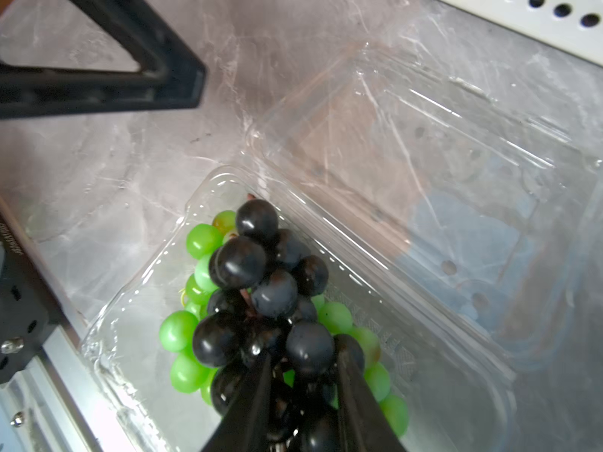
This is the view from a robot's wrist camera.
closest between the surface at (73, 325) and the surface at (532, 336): The surface at (532, 336).
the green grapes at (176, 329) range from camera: 14.5 cm.
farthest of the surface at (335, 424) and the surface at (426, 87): The surface at (426, 87).
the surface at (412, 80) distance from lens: 18.6 cm.
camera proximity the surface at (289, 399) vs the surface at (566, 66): The surface at (289, 399).
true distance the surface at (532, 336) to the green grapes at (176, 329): 20.1 cm.
